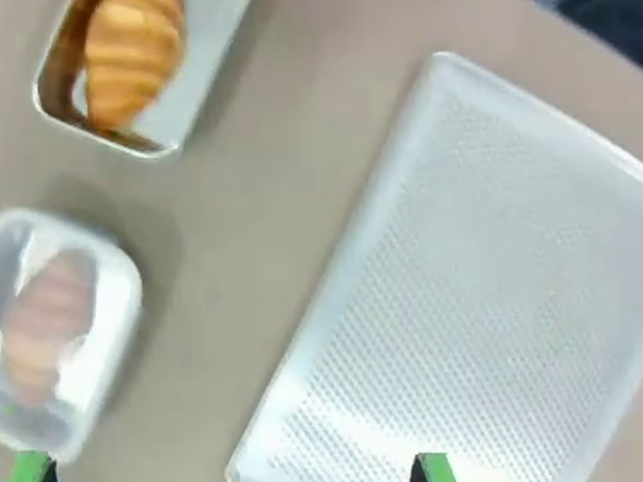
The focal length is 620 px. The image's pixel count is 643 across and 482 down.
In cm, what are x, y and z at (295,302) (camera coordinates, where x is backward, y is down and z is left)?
(-50.2, 5.0, 2.0)

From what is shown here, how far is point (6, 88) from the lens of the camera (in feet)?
1.552

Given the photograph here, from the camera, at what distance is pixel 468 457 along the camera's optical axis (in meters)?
0.520

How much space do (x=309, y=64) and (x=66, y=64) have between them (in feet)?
0.632

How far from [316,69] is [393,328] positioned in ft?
0.716

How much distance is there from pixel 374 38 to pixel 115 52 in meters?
0.203

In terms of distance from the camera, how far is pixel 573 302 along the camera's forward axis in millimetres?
512

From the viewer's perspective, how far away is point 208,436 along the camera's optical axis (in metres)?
0.510

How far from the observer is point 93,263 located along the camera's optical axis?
19.03 inches

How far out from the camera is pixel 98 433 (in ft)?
1.656

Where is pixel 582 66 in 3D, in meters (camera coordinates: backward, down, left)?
(-0.494, -0.152, -0.228)

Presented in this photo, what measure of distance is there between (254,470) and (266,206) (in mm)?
228

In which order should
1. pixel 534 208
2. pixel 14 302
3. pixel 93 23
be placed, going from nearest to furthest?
pixel 93 23 → pixel 14 302 → pixel 534 208

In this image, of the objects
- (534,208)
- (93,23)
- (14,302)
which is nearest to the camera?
(93,23)

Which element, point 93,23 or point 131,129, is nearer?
point 93,23

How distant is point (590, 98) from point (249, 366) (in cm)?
37.2

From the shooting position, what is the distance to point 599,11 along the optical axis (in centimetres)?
124.9

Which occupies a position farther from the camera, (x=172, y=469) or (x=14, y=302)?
(x=172, y=469)

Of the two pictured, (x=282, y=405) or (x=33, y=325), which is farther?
(x=282, y=405)

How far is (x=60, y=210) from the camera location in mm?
486

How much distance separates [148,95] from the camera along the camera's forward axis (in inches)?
18.29

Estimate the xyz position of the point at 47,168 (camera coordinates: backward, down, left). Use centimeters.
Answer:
(-48.2, -6.3, 22.7)

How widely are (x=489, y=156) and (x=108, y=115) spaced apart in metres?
0.307
